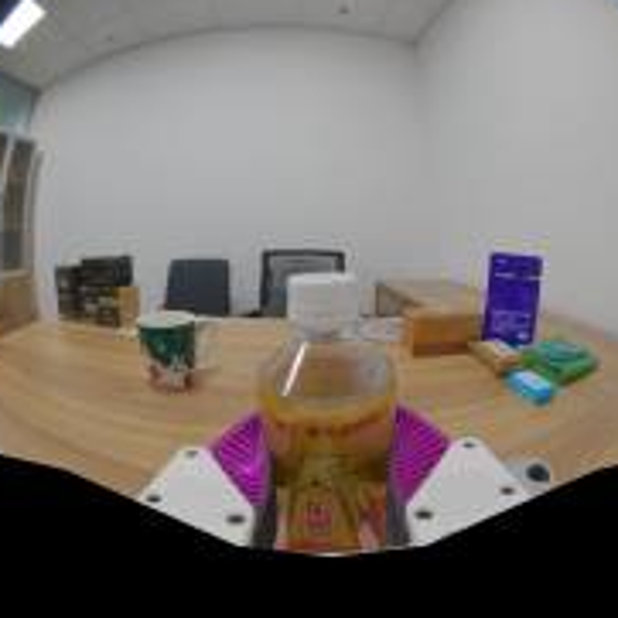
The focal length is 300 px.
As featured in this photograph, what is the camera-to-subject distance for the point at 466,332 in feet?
1.643

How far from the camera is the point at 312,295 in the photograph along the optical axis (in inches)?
3.83

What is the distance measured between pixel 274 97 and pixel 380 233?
112.7cm

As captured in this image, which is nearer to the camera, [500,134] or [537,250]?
[537,250]

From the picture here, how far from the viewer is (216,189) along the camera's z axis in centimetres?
163.4

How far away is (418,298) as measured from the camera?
0.998 meters

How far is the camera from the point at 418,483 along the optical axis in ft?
0.252

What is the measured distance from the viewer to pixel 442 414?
32.0 centimetres

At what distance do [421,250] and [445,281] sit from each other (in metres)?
0.417

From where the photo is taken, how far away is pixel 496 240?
109.9 cm

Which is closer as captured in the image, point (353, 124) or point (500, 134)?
point (500, 134)

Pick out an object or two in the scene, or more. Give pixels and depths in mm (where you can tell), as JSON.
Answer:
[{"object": "wooden table", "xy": [69, 401]}, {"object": "mug", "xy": [169, 346], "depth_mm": 342}, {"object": "clear bottle", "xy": [326, 418]}]

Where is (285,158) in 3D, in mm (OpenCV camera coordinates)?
(-158, -894, 1629)

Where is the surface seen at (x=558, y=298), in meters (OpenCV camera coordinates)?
(0.853, -0.015, 0.758)

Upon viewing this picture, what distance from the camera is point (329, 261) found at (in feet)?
4.844

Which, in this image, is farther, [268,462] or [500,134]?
[500,134]

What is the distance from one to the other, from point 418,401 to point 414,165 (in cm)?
177.9

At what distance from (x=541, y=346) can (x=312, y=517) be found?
1.730 feet
